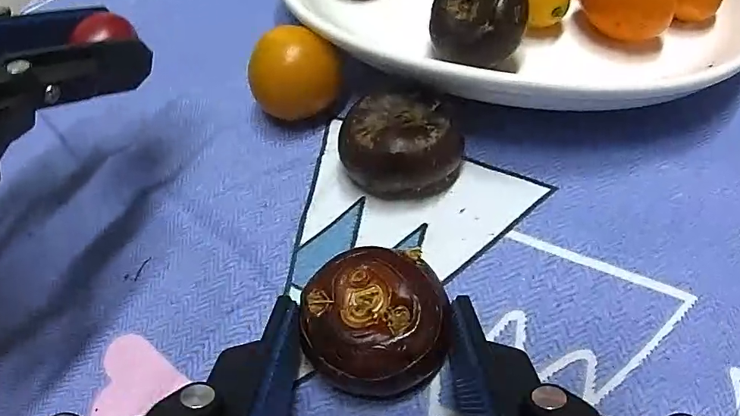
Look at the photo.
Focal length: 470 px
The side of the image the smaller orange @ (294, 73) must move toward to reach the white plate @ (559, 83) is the right.
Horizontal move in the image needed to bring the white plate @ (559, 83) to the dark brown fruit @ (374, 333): left.
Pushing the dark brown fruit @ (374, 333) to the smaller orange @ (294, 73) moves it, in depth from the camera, farther
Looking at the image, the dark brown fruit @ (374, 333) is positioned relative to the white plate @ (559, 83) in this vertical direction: down.
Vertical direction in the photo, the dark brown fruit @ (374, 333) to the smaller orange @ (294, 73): up.
